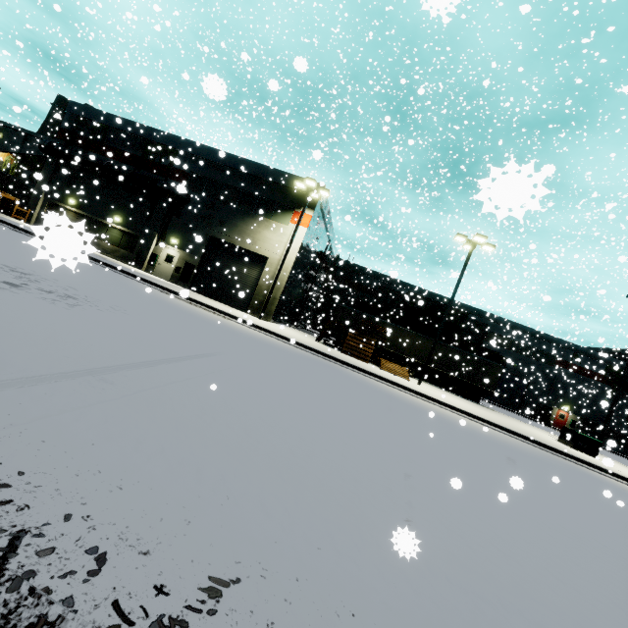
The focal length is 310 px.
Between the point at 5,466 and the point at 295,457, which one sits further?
the point at 295,457

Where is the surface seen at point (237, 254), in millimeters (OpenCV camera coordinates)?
(-5865, -4579, 24219)

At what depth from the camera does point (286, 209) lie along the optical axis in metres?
23.8

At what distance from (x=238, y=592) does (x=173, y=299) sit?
1525 cm

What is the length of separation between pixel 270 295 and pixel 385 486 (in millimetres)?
18136

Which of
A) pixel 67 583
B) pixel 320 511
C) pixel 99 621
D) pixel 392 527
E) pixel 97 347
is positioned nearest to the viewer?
pixel 99 621

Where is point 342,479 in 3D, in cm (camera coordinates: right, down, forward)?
(35, 200, 379)

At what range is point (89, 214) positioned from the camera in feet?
84.2

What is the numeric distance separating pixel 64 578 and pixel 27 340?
12.2 ft

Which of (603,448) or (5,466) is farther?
(603,448)

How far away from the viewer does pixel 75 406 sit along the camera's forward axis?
3.07 meters

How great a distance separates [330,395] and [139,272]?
18549mm

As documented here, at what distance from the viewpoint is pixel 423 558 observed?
2850mm

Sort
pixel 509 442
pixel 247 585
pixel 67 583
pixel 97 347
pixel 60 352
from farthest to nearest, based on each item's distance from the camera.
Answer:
1. pixel 509 442
2. pixel 97 347
3. pixel 60 352
4. pixel 247 585
5. pixel 67 583

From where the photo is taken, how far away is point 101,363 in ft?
14.3

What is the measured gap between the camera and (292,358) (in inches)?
467

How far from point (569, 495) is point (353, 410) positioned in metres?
5.71

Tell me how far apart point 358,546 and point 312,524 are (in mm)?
424

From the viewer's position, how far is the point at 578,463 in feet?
46.3

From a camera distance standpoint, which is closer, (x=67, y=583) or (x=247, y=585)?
(x=67, y=583)

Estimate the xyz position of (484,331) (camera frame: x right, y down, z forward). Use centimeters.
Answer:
(1855, 187, 3422)

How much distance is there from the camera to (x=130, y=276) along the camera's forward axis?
17781 mm

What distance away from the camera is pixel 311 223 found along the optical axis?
23.8 meters
